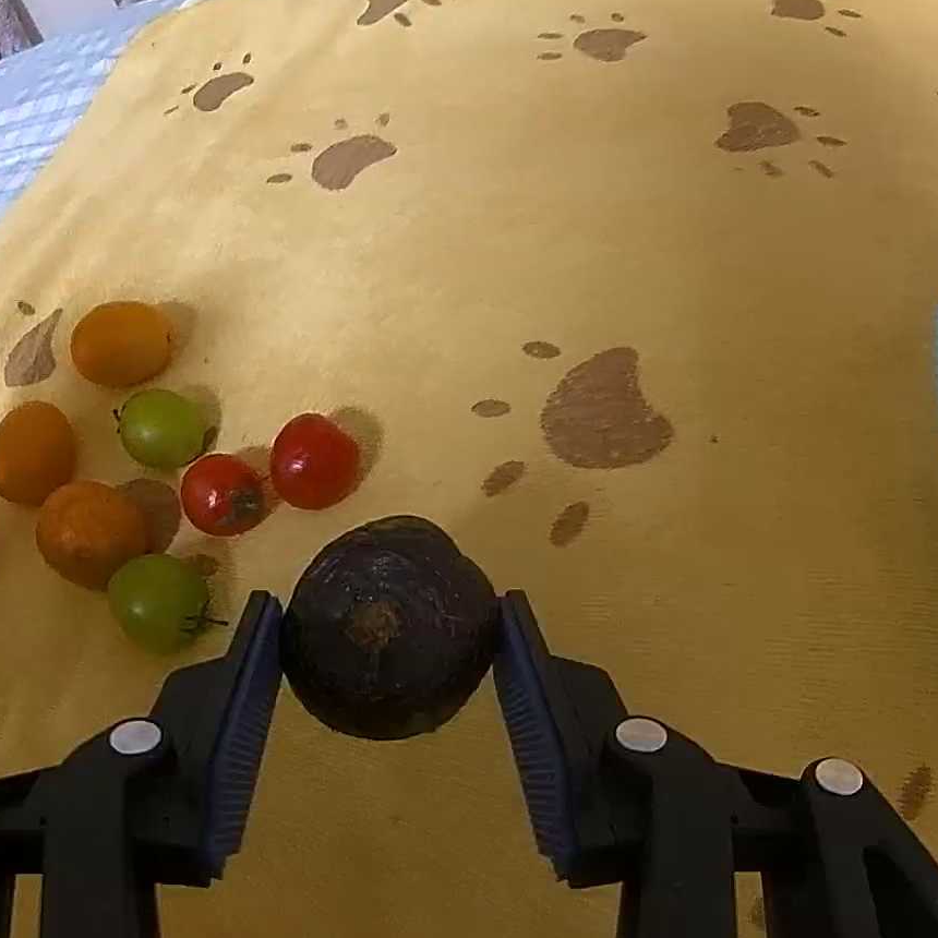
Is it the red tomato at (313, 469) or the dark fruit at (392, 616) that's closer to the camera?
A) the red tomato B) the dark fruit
B
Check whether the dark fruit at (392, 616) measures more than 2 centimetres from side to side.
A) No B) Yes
B
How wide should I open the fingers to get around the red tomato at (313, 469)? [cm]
2.7 centimetres
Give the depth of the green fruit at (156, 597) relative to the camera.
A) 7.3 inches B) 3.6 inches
A
